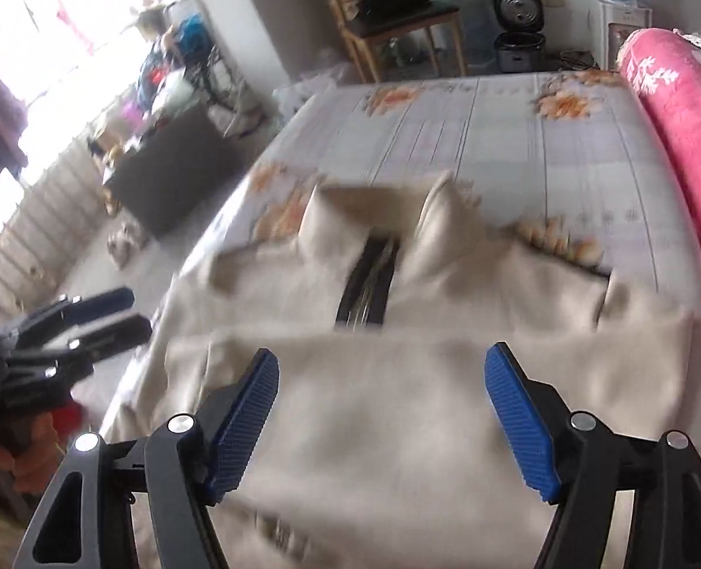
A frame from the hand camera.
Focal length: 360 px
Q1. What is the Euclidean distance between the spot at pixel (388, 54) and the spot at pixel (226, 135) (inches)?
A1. 39.2 in

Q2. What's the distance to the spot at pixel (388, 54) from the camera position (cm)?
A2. 160.5 cm

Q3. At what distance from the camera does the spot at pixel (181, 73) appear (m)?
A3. 1.320 m

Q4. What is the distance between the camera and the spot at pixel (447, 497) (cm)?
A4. 18.0 cm

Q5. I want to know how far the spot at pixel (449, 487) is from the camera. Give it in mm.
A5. 185 mm

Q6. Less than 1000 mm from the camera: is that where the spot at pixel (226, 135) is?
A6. No

